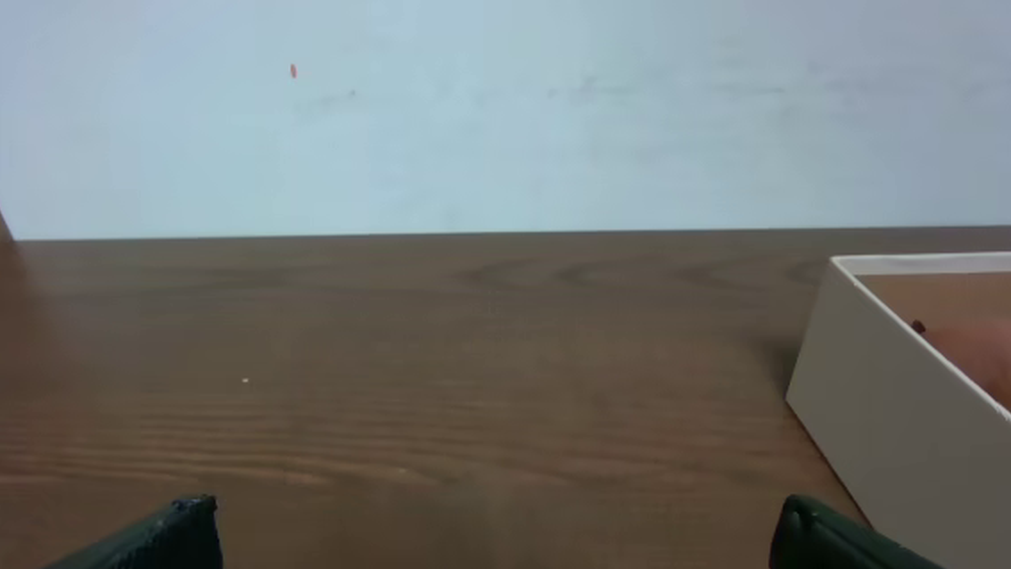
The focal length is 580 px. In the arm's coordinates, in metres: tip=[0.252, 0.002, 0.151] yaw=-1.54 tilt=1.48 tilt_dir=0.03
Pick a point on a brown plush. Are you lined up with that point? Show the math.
Brown plush: pixel (1001, 350)
Where the gripper would land, going straight down: below the picture
Error right in the picture: about 0.239 m
Error up in the picture: about 0.160 m
Picture right, in the arm's axes = (cos(yaw), sin(yaw)) = (cos(-1.54), sin(-1.54)) = (0.031, -1.000)
Picture up, in the arm's axes = (-sin(yaw), cos(yaw)) = (1.000, 0.031)
Move = error right * picture right + error up * picture up = 0.239 * (0.031, -1.000) + 0.160 * (1.000, 0.031) = (0.167, -0.234) m
Target = tip + move = (0.252, 0.002) + (0.167, -0.234) = (0.419, -0.232) m
Length of the move = sqrt(0.167^2 + (-0.234)^2) = 0.287 m
Lined up (within 0.02 m)? 0.287 >= 0.02, so no
